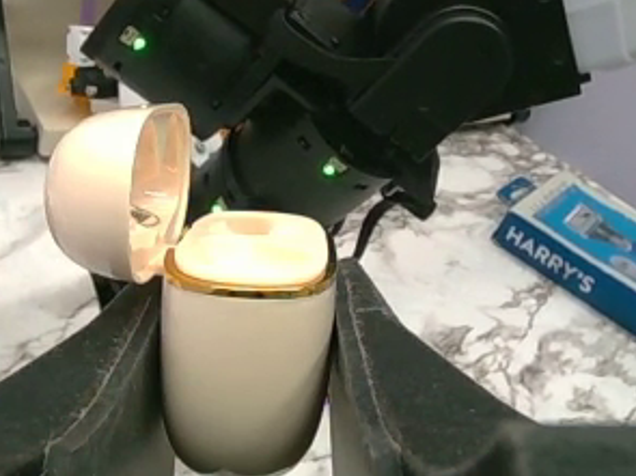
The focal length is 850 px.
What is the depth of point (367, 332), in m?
0.105
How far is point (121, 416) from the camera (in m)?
0.081
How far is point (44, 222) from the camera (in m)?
0.540
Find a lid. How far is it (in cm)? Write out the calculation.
Pixel: (117, 192)
Edges: (118, 108), (118, 278)
Apparent span = 278 - 108 = 170 px
Real span ≈ 2.5 cm
Distance from the camera = focal length * real span / apparent span = 850 * 2.5 / 170 = 12.5 cm
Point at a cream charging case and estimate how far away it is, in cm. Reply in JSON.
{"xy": [246, 274], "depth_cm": 10.9}
